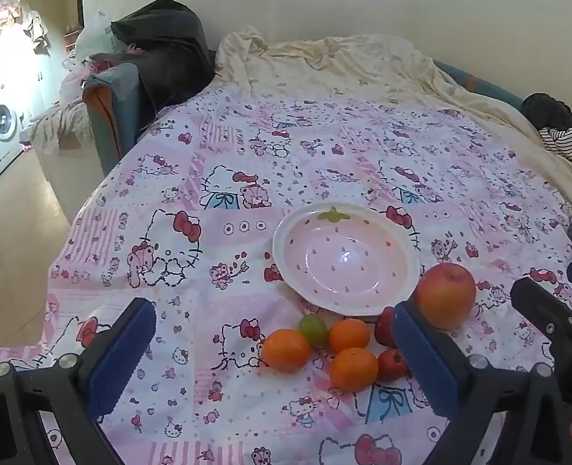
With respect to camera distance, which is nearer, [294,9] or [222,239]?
[222,239]

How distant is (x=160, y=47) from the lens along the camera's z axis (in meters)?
0.863

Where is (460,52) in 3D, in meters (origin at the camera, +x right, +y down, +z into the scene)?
(0.976, -0.968, 1.053)

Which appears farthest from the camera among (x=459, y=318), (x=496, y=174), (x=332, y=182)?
(x=496, y=174)

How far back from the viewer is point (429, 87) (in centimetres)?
112.3

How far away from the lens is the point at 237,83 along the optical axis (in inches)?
39.79

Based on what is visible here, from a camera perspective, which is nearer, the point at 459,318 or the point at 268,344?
the point at 268,344

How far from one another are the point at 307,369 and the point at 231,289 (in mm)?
122

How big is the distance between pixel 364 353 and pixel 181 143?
472 millimetres

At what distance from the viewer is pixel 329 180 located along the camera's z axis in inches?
19.27

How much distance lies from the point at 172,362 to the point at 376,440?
20.3 cm

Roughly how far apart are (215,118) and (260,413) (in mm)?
617

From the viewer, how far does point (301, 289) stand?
0.302 meters

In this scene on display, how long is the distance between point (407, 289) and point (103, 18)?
1.309m

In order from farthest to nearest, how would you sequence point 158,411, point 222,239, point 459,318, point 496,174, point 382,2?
1. point 382,2
2. point 496,174
3. point 222,239
4. point 459,318
5. point 158,411

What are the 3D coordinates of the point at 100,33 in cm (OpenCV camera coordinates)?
(-70.6, -76.5, 67.9)

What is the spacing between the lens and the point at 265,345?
9.59 inches

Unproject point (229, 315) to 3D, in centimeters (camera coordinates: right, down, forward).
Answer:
(-5.7, 8.5, 27.1)

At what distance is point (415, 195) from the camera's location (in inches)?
18.23

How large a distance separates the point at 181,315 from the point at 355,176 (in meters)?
0.395

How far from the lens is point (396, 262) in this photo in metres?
0.364

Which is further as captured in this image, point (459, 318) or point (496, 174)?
point (496, 174)

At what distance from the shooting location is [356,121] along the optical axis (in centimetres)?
70.4
